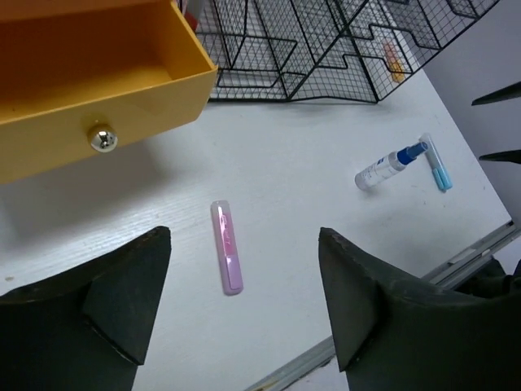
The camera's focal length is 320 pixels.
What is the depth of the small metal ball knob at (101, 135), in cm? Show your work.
True size ≈ 2.2 cm
Edges: (98, 124), (107, 151)
Size in the image = sqrt((107 - 98)^2 + (151 - 124)^2) = 28 px
Distance = focal length * true size / size in the image = 320 * 2.2 / 28 = 25.1 cm
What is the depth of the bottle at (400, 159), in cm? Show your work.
True size ≈ 12.9 cm
Edges: (356, 184), (427, 144)
Size in the image = sqrt((427 - 356)^2 + (184 - 144)^2) = 81 px
Distance = focal length * true size / size in the image = 320 * 12.9 / 81 = 51.0 cm
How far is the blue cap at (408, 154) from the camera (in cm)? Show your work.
True size ≈ 4.1 cm
Edges: (398, 160), (426, 146)
Size in the image = sqrt((426 - 398)^2 + (160 - 146)^2) = 31 px
Distance = focal length * true size / size in the image = 320 * 4.1 / 31 = 42.3 cm
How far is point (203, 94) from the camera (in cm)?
30.4
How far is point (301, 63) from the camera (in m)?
0.585
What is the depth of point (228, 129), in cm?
47.6
